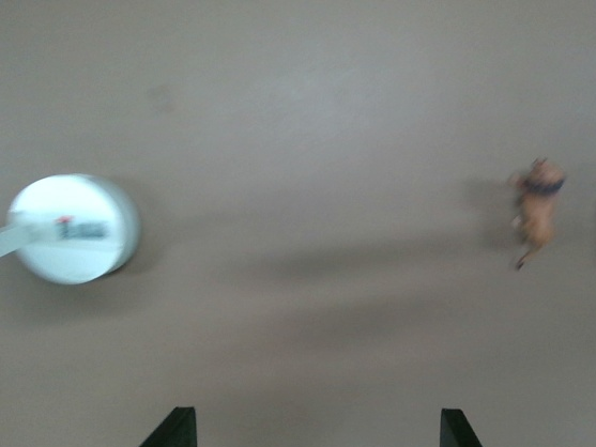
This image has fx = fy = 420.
The fingertips would come level with the lion statue after a forward move of 297 mm.
Relative to the gripper, the lion statue is on the right.
